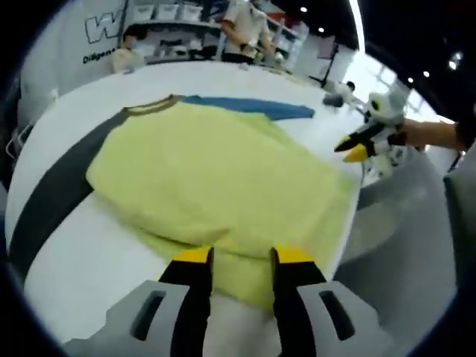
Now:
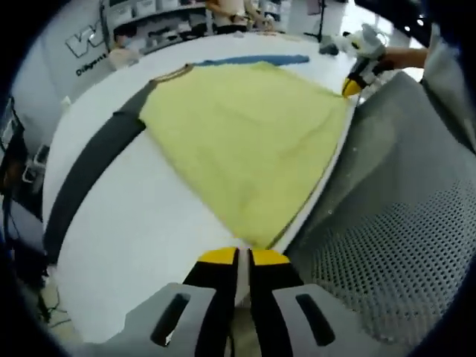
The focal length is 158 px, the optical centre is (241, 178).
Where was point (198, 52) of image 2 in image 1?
[195, 77]
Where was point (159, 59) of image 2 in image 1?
[152, 76]
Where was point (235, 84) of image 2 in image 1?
[216, 145]
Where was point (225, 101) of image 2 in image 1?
[193, 179]
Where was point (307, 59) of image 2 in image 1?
[312, 114]
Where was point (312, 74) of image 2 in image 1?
[314, 137]
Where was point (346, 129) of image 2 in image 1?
[343, 236]
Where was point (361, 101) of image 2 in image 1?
[367, 179]
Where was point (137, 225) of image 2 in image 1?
out of view
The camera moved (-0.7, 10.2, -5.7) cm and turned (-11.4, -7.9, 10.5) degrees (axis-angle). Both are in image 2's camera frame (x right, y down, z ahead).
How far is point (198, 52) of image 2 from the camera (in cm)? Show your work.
In image 1: (195, 77)
Lens distortion: too large to triangulate
Depth ≈ 49.4 cm
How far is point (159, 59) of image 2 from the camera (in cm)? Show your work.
In image 1: (152, 76)
Lens distortion: too large to triangulate
Depth ≈ 49.7 cm
